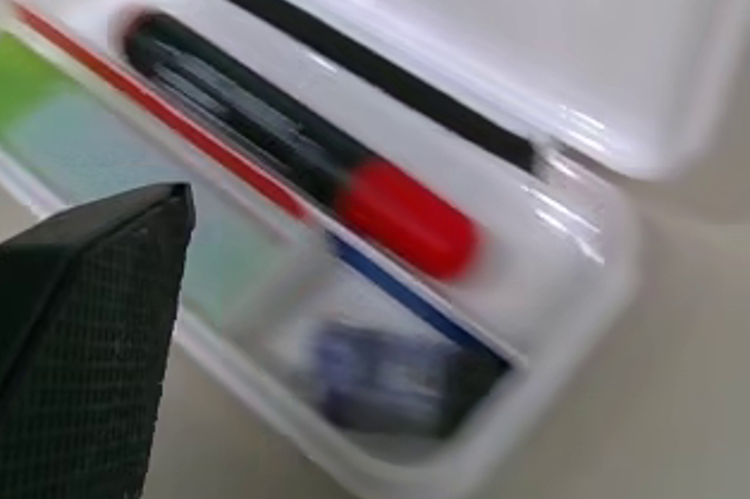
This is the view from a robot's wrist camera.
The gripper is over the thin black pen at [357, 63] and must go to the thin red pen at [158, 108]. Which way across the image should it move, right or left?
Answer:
Left.
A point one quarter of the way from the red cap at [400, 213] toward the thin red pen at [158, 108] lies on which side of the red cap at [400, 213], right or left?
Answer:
Left.
